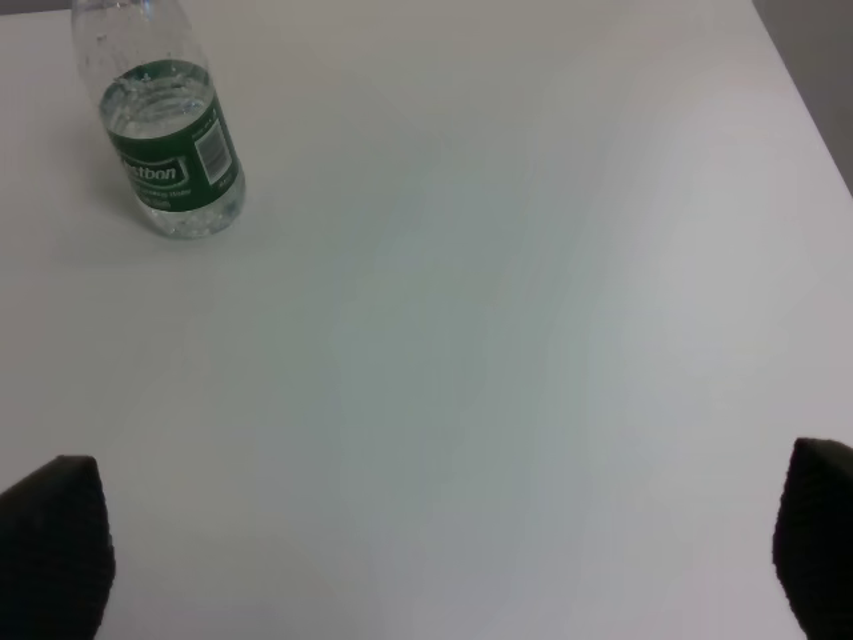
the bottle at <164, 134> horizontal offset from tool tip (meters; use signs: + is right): -0.13
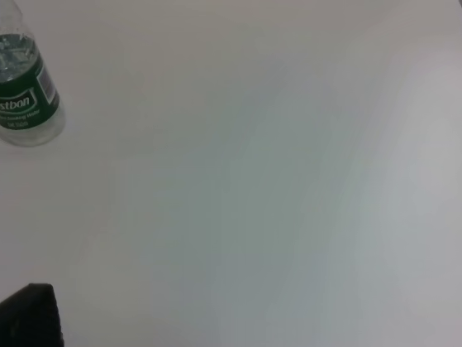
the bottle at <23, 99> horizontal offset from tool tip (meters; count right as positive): -0.17
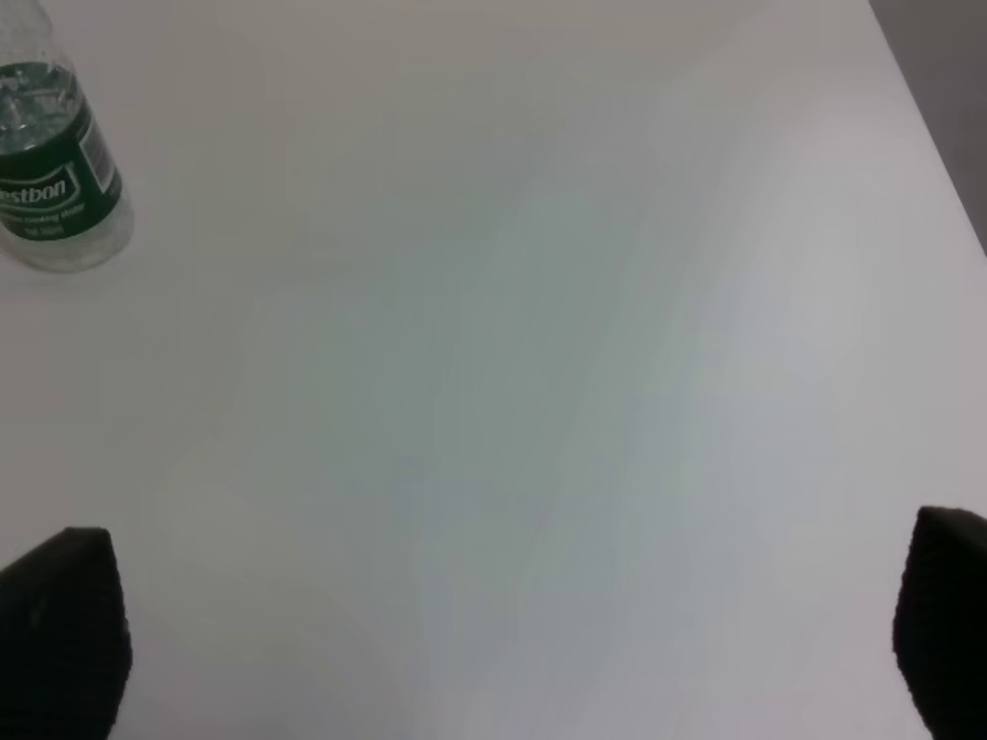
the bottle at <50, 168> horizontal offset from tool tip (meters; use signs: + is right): -0.16
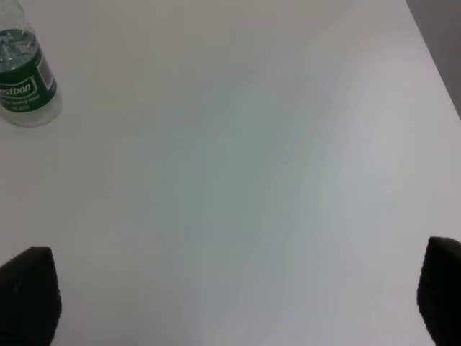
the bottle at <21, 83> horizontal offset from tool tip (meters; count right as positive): -0.17
